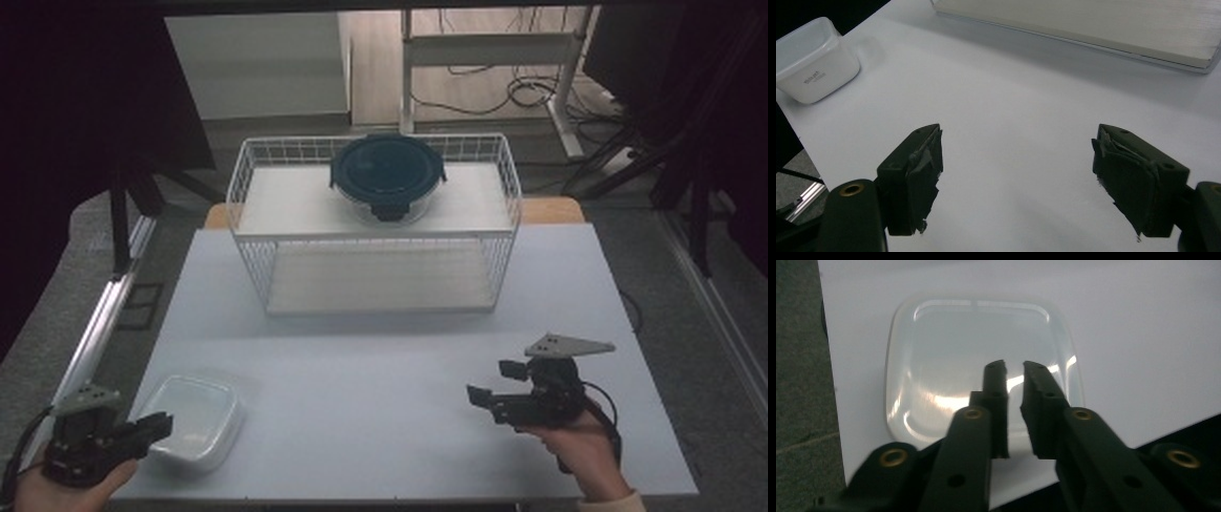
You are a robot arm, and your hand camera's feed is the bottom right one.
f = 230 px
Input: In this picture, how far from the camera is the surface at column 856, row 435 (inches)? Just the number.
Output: 7.0
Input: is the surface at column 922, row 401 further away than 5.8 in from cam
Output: yes
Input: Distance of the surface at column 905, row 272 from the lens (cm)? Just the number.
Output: 23.8
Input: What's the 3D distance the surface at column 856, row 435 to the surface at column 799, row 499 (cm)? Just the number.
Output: 68.8
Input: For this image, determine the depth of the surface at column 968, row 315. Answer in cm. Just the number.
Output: 23.1
